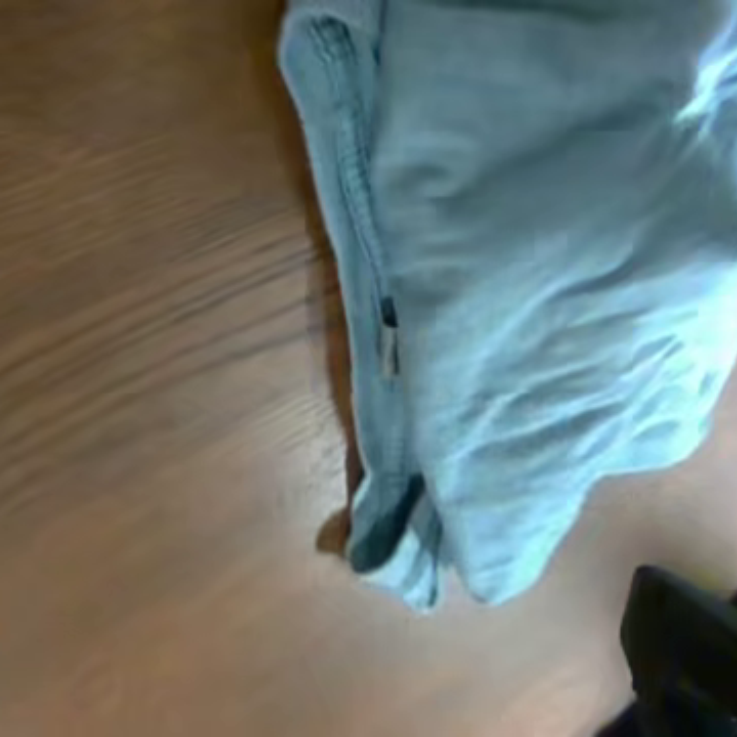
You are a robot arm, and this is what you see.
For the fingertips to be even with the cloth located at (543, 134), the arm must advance 13.0 cm.
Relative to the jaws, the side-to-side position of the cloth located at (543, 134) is 6.8 cm right.
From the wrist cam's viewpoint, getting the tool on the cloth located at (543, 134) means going up.
